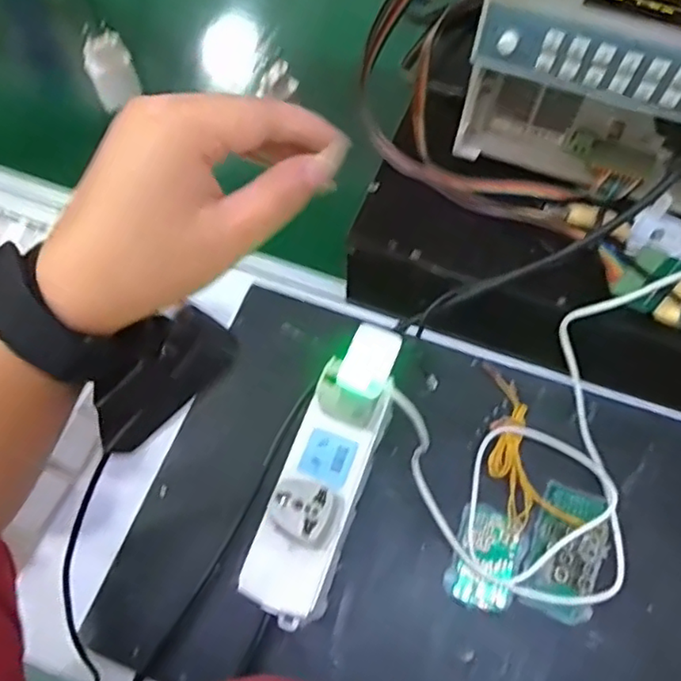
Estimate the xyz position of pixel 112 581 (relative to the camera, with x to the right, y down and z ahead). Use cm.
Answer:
(-15.6, 16.6, 42.4)

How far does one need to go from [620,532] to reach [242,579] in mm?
257

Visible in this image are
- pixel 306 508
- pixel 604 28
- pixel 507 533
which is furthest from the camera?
pixel 507 533

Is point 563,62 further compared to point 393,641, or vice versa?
point 393,641

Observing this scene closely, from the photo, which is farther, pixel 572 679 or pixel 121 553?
pixel 121 553

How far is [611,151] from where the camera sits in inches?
16.52

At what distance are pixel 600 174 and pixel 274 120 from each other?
0.889ft

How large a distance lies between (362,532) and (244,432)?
4.33 inches

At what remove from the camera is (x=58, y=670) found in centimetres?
39.6

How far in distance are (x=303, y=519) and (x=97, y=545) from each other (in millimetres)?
159

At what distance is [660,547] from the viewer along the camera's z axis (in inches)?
16.60

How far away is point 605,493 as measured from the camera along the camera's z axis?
1.402ft

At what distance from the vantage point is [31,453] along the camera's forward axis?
0.953ft

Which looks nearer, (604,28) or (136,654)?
(604,28)

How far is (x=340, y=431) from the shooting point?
429mm

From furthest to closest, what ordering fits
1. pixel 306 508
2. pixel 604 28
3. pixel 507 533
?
pixel 507 533
pixel 306 508
pixel 604 28

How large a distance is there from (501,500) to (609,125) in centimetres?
25.9

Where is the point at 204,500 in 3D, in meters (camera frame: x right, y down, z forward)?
(-0.096, 0.113, 0.435)

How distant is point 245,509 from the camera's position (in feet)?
1.39

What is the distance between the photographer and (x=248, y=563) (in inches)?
15.66

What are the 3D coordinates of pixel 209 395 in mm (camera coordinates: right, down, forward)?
(-100, 42, 469)

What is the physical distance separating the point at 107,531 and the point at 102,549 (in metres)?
0.01

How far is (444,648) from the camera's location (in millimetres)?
403
